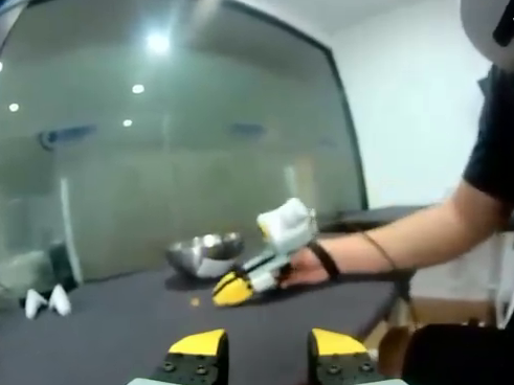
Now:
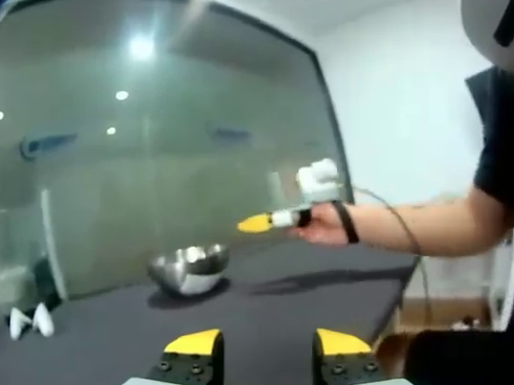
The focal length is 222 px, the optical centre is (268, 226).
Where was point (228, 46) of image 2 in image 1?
[244, 43]
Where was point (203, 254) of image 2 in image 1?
[219, 241]
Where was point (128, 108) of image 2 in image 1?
[145, 101]
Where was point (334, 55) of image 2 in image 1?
[349, 54]
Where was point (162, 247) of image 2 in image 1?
[180, 234]
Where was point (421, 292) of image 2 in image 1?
[426, 293]
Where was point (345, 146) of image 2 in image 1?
[360, 144]
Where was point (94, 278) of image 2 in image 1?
[111, 264]
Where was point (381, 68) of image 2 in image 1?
[395, 67]
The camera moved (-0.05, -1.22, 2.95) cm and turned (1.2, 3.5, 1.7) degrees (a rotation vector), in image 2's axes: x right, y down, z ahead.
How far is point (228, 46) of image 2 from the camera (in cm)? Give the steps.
In image 1: (244, 43)
Lens distortion: too large to triangulate
Depth ≈ 94.7 cm
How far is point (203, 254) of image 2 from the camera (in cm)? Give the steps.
In image 1: (219, 241)
Lens distortion: small
Without the rotation = (219, 241) rotated by (-1.2, -3.5, -1.7) degrees = (205, 248)
Parallax in y = 248 - 254 = -6 px, too small to triangulate
Depth ≈ 55.3 cm
